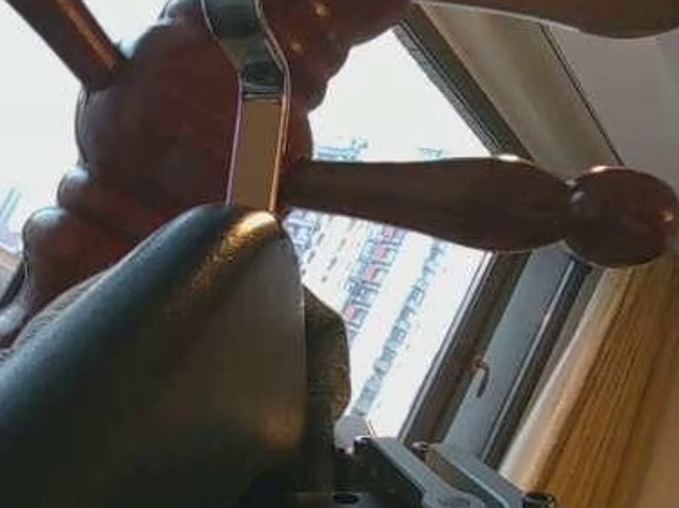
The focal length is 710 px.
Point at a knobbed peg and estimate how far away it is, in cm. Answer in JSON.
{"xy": [497, 205], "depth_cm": 20.2}
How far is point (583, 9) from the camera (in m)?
0.223
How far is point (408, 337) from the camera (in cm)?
210.0
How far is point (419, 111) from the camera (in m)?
1.925
